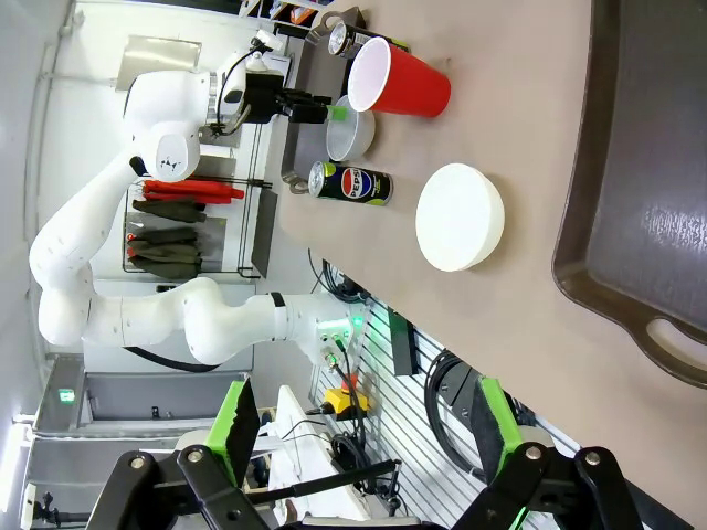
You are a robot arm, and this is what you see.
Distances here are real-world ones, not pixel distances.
Q1. Distance from point (512, 317) to point (526, 241)? No need to be exact. Use a full sentence.
A1. Going straight from point (526, 241) to point (512, 317) covers 0.08 metres.

Q2. Point (98, 469) is how far from the camera? No need to be exact. Use a full sentence.
A2. Looking through the camera, point (98, 469) is about 2.58 metres away.

Q3. Which is the far one, point (526, 241) or point (241, 169)? Use a full sentence.
A3. When point (526, 241) and point (241, 169) are compared by camera distance, the farther is point (241, 169).

Q4. Camera-wise, point (266, 331) or point (512, 317), which is closer? Use a full sentence.
A4. Of point (266, 331) and point (512, 317), the lower depth value goes to point (512, 317).

Q5. What's the distance to point (31, 232) from the camera position? No need to be exact. Use a full sentence.
A5. The camera depth at point (31, 232) is 2.79 metres.

Q6. How distant is point (266, 331) from point (241, 169)? No need to be exact. Use a full sentence.
A6. From point (241, 169) to point (266, 331) it is 3.24 metres.

Q7. Depth estimate for point (505, 122), please. No need to be exact. Use a full sentence.
A7. Point (505, 122) is at a depth of 0.40 metres.

Q8. distance between point (31, 232) and point (98, 469)? No need to be exact. Use a full sentence.
A8. Taking depth into account, point (31, 232) and point (98, 469) are 2.19 metres apart.

